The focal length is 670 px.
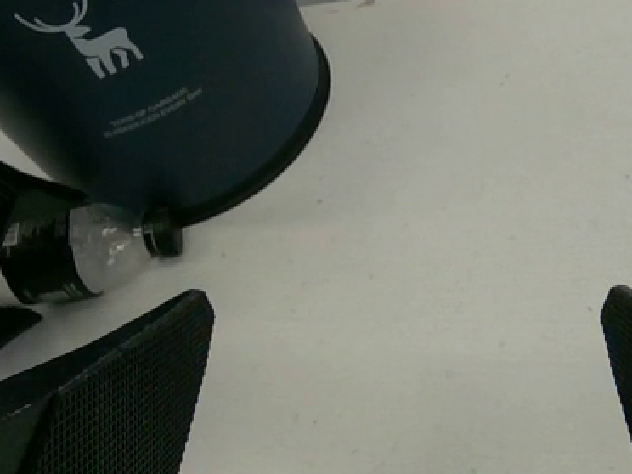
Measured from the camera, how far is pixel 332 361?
39.0cm

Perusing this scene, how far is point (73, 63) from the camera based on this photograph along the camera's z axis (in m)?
0.377

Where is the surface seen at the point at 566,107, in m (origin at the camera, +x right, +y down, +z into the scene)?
(0.170, -0.088, 0.434)

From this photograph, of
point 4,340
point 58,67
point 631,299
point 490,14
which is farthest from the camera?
point 490,14

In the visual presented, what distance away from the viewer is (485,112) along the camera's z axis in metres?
0.454

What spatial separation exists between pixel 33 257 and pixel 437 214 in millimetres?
254

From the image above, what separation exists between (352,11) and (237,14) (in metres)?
0.181

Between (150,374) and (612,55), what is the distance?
43.0 cm

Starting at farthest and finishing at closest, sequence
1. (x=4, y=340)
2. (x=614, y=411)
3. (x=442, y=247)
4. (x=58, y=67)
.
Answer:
1. (x=4, y=340)
2. (x=442, y=247)
3. (x=58, y=67)
4. (x=614, y=411)

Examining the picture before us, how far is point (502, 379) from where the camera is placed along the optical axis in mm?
350

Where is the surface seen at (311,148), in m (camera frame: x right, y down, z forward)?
(-0.002, -0.064, 0.488)

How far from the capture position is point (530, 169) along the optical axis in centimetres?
41.6

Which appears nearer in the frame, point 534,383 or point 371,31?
point 534,383

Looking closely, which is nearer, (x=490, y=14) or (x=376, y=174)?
(x=376, y=174)

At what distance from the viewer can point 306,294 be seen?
0.421 m

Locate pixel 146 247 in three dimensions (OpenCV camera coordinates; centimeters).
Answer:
(-11.0, 0.6, 46.1)

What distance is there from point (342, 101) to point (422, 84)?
0.062 metres

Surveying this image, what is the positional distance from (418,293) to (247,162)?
15.2cm

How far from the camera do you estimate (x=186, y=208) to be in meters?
0.475

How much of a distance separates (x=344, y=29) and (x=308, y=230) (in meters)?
0.197

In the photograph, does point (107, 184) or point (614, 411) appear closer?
point (614, 411)

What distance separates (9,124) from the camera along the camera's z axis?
16.94 inches

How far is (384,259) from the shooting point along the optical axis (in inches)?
16.39
